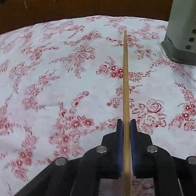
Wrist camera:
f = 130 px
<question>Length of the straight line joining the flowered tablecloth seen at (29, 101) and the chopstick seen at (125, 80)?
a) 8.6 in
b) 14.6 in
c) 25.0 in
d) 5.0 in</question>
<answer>d</answer>
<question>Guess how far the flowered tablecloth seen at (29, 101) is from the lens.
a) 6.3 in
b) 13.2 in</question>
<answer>a</answer>
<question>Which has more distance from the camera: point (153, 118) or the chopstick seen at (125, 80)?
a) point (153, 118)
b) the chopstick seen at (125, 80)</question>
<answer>b</answer>
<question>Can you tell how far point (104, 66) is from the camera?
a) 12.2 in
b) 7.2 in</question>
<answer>b</answer>
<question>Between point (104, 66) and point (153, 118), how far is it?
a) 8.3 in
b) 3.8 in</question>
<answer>b</answer>
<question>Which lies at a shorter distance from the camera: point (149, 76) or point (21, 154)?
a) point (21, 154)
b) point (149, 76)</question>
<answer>a</answer>
